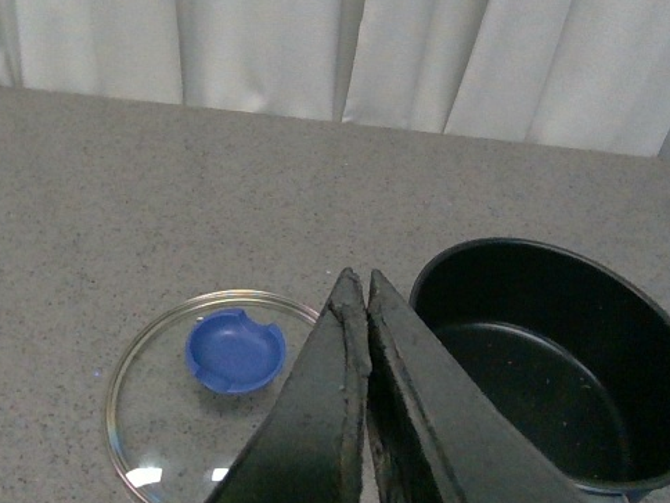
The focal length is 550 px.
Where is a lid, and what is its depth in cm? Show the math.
Pixel: (179, 434)
Endpoints: (127, 483), (258, 292)
Span in the image = sqrt((258 - 127)^2 + (483 - 292)^2) = 232 px
Real span: about 15.7 cm
Depth = focal length * real span / span in the image = 550 * 15.7 / 232 = 37.2 cm
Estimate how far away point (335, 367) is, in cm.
7.3
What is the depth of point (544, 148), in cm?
66.6
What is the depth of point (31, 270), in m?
0.443
